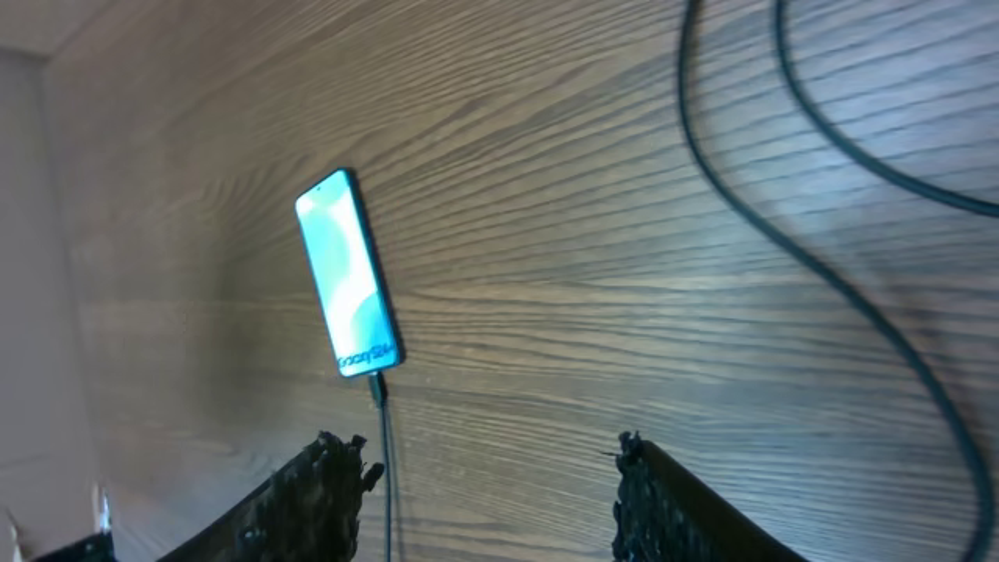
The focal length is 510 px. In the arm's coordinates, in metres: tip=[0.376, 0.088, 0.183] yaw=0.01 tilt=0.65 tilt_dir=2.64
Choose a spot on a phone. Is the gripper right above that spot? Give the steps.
Phone: at (328, 205)
Where the gripper would land: (711, 308)
Gap right in the picture ≈ -0.286 m
Gap up in the picture ≈ 0.054 m
Picture right, in the arm's axes = (cos(yaw), sin(yaw)) = (cos(0.01), sin(0.01)) = (1.000, 0.010)
Picture up, in the arm's axes = (-sin(yaw), cos(yaw)) = (-0.010, 1.000)
Move = gap right · picture right + gap up · picture up = -0.286 · (1.000, 0.010) + 0.054 · (-0.010, 1.000) = (-0.287, 0.051) m
Goal = tip + move = (0.376, 0.088) + (-0.287, 0.051) = (0.089, 0.139) m
Distance to move = √((-0.287)² + 0.051²) = 0.291 m
Lined up (within 0.02 m)? 0.291 ≥ 0.02, so no
